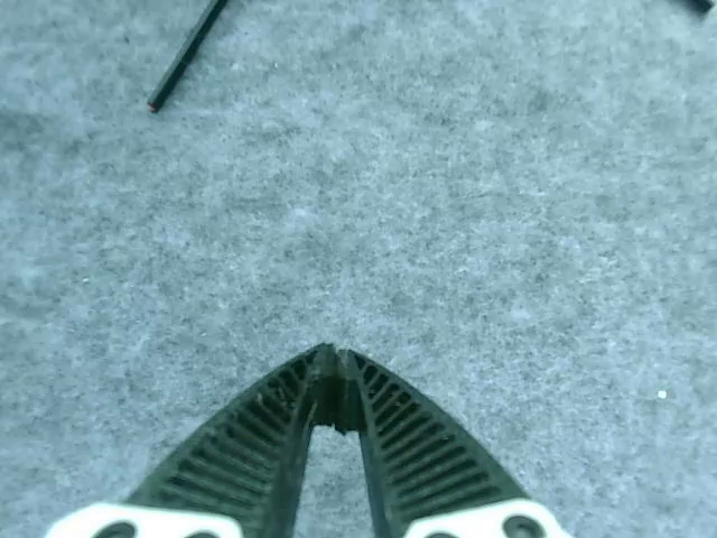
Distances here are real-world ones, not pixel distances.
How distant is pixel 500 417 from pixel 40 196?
0.14 m

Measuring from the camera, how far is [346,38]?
0.482 feet

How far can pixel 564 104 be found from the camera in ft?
0.48

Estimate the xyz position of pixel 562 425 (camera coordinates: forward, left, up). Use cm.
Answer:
(13.3, -5.0, -4.1)

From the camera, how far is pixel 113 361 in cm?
13.4

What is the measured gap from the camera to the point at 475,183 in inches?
5.58

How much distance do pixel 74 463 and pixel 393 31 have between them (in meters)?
0.15

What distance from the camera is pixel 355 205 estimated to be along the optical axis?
140 millimetres

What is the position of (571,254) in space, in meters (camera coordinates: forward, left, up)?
(0.140, -0.055, 0.004)

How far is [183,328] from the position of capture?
13.5 cm

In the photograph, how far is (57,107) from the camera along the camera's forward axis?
5.62 inches

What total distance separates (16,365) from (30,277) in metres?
0.02

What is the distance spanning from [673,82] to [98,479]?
0.629 feet

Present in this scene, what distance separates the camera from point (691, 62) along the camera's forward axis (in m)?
0.15

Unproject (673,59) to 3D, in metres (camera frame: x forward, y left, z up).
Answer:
(0.148, -0.088, 0.061)

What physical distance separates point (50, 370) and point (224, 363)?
0.148 ft

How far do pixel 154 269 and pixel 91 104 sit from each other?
0.05 meters

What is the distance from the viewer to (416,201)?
0.462ft
